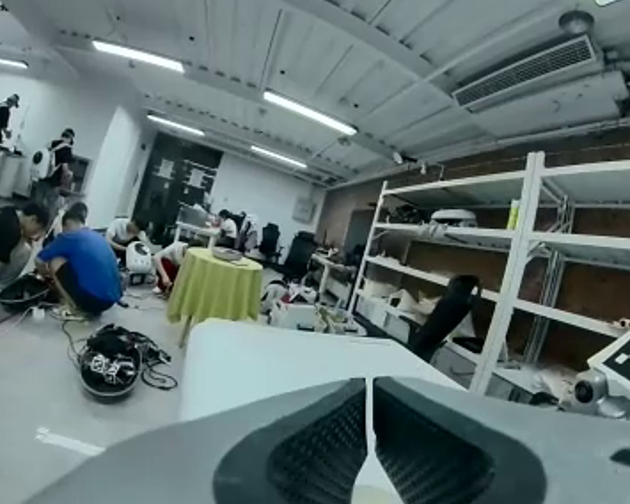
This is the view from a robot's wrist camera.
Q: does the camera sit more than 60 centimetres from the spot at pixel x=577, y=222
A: Yes.
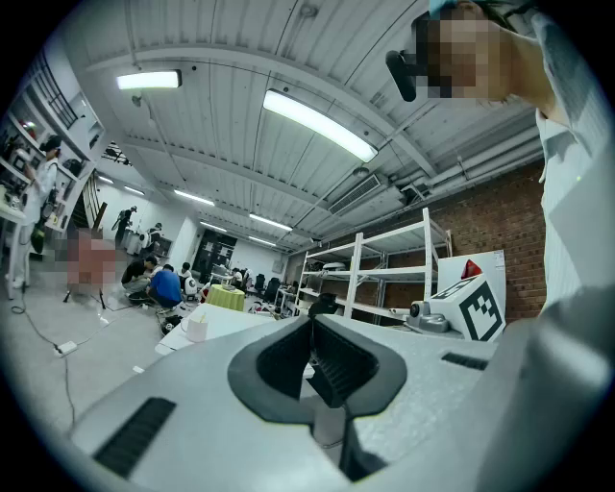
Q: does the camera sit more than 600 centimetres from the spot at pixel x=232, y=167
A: No.
